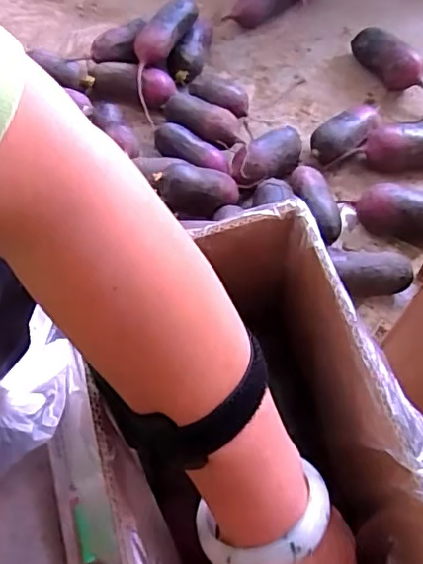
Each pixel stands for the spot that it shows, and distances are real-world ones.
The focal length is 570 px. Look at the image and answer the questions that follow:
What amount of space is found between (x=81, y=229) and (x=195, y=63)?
0.760 m

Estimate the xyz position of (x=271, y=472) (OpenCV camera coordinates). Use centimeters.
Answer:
(2.7, 8.7, 27.1)

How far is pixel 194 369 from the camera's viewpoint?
0.738ft

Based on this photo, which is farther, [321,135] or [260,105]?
[260,105]

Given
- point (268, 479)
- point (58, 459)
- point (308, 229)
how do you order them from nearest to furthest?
point (268, 479), point (308, 229), point (58, 459)

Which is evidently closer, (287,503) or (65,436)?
(287,503)

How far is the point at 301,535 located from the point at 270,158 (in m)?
0.560

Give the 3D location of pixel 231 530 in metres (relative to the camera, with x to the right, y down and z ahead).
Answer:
(0.010, 0.121, 0.289)

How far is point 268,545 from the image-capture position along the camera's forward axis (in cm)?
28.9

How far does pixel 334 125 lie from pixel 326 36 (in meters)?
0.260

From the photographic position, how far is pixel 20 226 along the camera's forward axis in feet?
0.593

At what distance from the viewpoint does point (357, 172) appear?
0.811 m

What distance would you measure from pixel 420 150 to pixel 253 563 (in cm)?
66.4

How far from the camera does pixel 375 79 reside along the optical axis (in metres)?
0.887

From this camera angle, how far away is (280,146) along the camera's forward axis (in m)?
0.773

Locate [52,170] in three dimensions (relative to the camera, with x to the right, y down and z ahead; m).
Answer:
(-0.050, -0.036, 0.175)

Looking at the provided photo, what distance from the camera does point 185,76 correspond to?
87.6cm

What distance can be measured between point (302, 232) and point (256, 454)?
14.5 centimetres

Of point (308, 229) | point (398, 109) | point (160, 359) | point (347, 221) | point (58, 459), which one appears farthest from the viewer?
point (398, 109)

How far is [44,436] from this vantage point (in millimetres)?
565

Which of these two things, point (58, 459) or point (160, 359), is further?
point (58, 459)

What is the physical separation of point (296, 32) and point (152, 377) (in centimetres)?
88.5

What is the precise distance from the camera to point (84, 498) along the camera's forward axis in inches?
22.44
